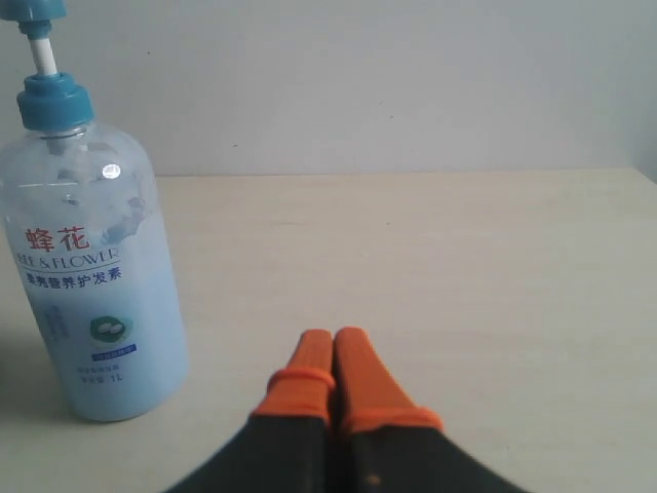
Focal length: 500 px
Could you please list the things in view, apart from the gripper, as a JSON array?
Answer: ["pump bottle", "table", "wall"]
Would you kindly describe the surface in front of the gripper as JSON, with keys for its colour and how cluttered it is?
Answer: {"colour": "light beige", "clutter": "mostly empty"}
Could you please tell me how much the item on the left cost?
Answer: Sorry, I can't tell its price.
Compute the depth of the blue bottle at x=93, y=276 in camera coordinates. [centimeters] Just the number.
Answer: 29.3
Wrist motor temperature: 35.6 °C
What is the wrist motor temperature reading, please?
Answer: It's 35.6 °C.
